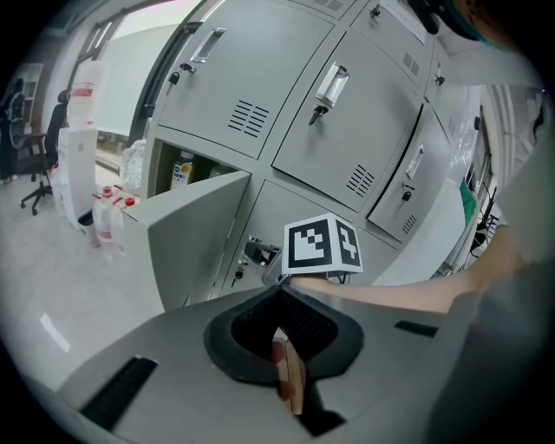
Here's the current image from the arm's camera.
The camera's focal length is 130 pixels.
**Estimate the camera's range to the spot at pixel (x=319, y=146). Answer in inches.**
9.5 inches

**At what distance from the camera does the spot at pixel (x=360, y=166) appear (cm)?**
26.6 centimetres

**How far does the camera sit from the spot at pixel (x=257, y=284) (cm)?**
41.9 centimetres

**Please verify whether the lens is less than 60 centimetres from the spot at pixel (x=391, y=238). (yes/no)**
yes

